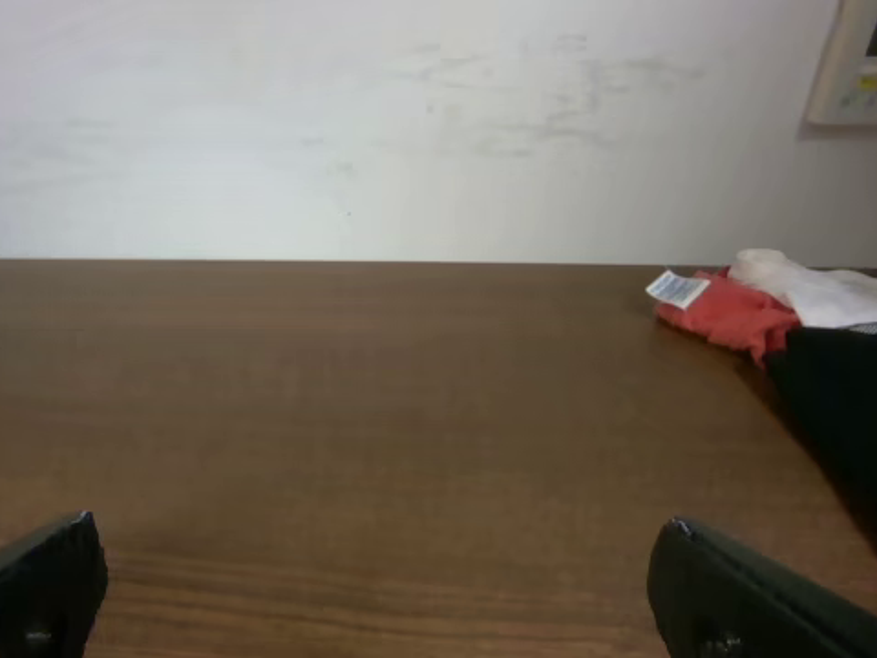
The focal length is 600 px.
Along the tool axis, the dark garment at 870,390 sits beyond the tool tip by 25 cm.
The left-right offset of the dark garment at 870,390 with respect to the end effector is 31 cm right.
